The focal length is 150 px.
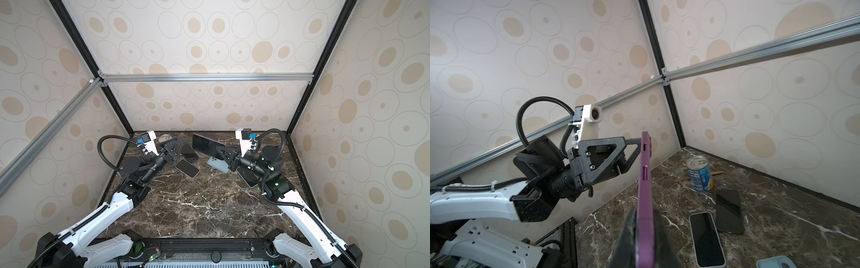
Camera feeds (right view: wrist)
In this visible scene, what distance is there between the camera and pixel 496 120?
558mm

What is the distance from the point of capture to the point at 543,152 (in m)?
0.274

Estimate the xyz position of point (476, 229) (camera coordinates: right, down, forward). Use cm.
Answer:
(-39.7, 21.2, 35.1)

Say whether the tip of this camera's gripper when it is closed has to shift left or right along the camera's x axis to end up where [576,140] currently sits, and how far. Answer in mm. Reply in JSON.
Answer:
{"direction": "left", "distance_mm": 136}

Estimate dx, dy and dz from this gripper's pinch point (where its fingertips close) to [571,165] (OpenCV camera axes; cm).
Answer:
(-12.0, 0.0, 15.2)

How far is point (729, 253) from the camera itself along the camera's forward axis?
403 millimetres

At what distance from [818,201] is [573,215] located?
933 mm

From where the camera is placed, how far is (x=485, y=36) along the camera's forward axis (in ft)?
1.678

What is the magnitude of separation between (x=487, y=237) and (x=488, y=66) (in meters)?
0.515

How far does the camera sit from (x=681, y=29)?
63.1cm

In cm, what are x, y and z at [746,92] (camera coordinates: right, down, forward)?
(35.7, -13.3, 53.1)

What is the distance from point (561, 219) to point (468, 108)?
0.556 m

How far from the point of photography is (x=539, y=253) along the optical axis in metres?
0.407

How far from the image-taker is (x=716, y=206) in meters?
0.521

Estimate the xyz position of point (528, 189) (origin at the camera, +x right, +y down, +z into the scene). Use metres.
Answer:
(-0.226, 0.102, 0.290)

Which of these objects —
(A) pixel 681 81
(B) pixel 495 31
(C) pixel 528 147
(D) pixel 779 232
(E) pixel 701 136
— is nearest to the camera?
(C) pixel 528 147

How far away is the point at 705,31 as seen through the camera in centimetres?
55.3

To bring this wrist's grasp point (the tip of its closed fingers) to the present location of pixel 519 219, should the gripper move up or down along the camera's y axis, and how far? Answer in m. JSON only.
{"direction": "down", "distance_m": 0.105}

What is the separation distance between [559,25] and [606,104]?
13.44 inches

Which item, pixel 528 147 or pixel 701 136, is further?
pixel 701 136

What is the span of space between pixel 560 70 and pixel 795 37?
756 millimetres

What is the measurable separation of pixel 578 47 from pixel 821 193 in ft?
3.246

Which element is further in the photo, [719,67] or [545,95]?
[545,95]

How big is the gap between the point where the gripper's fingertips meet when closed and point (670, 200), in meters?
0.579

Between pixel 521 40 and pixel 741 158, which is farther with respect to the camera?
pixel 741 158

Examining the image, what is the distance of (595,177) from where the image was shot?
0.227m

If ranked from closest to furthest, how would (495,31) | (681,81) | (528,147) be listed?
(528,147)
(495,31)
(681,81)
